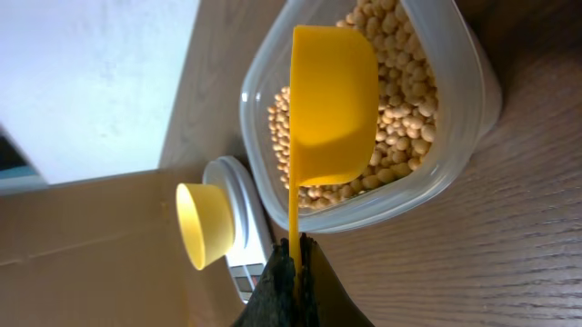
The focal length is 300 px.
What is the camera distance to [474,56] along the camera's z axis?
96 mm

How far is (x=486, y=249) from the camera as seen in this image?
0.161m

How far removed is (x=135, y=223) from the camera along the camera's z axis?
1.085 meters

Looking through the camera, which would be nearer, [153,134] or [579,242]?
[579,242]

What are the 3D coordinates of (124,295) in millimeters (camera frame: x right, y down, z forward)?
(-555, 453, 991)

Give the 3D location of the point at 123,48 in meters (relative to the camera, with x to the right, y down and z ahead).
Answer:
(-0.297, -0.205, 0.528)

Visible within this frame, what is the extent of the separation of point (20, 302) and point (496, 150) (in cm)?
123.0

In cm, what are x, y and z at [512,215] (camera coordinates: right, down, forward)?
(11.4, 2.7, 14.8)

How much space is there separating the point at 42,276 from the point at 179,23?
0.926m

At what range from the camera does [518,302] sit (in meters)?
0.151

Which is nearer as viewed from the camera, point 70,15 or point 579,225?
point 579,225

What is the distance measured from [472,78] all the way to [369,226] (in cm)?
15.8

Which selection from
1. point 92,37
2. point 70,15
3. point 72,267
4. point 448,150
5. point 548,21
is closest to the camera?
point 448,150

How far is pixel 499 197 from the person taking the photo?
15.2 cm

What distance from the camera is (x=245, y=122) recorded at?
227 mm

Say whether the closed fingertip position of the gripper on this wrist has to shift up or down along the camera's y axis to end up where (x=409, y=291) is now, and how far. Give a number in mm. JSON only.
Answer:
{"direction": "down", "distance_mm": 57}

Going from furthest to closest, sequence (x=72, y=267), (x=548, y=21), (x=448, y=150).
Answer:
(x=72, y=267) → (x=548, y=21) → (x=448, y=150)

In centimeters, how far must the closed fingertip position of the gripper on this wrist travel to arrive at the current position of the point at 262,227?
28.5

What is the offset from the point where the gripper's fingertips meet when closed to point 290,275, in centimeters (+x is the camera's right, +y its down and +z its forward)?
(0.1, -0.5, -1.7)

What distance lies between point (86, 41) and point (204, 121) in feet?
0.752

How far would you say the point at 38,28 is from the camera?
445mm

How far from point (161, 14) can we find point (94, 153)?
0.601 metres

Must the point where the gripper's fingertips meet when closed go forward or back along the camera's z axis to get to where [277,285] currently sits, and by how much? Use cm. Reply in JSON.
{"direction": "back", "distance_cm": 2.2}

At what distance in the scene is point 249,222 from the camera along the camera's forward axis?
14.95 inches

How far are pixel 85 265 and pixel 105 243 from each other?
8.5cm

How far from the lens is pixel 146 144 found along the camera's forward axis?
93.0 cm

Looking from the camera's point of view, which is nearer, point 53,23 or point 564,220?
point 564,220
